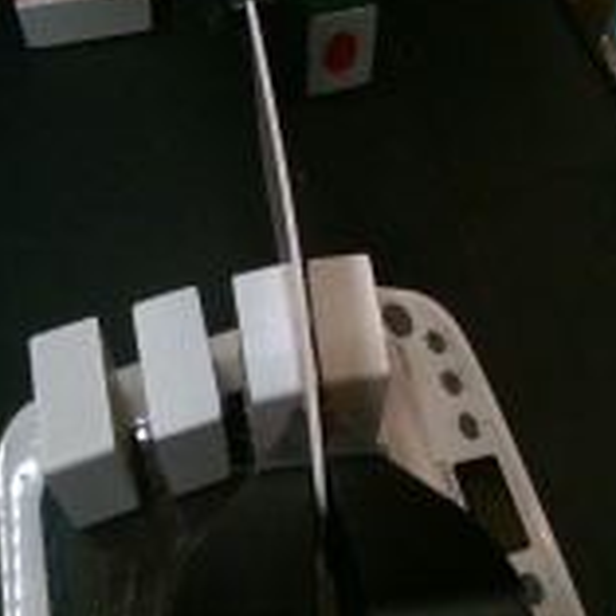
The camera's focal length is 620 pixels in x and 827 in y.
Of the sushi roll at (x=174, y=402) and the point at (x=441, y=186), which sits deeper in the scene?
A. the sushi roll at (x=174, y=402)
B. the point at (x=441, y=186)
B.

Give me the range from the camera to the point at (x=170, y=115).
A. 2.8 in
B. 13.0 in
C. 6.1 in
B.

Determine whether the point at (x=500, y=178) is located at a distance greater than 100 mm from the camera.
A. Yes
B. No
A.

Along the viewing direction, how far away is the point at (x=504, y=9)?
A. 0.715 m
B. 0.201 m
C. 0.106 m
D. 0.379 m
D.

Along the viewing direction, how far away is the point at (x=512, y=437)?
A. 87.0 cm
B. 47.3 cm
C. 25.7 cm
C.

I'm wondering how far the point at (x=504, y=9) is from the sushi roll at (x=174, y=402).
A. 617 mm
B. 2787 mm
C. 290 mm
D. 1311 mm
C.

